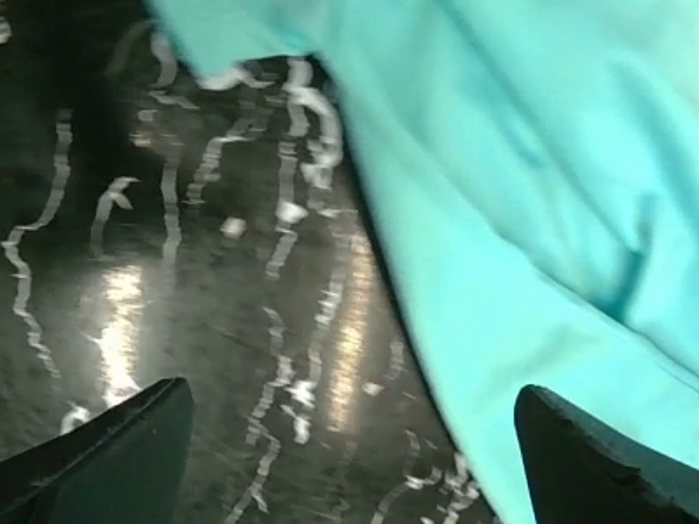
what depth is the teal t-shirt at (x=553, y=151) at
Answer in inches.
10.7 in
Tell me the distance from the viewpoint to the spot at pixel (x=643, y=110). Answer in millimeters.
261 mm
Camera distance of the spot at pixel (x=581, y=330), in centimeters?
29.5 cm
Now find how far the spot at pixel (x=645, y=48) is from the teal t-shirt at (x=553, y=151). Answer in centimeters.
4.8 cm
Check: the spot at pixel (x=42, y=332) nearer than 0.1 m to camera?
no
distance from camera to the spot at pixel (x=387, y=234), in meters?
0.247 m
